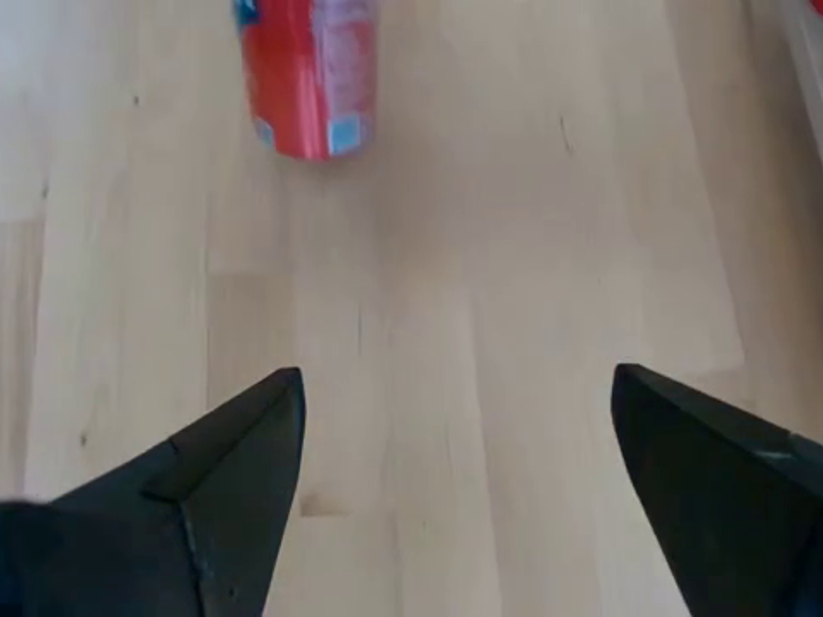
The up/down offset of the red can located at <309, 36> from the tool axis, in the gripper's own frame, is 8 centimeters up.
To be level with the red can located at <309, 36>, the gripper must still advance 17 centimeters.
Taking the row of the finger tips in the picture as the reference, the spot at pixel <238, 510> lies below it.
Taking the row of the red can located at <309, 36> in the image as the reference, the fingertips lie below it.
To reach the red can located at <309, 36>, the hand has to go left.
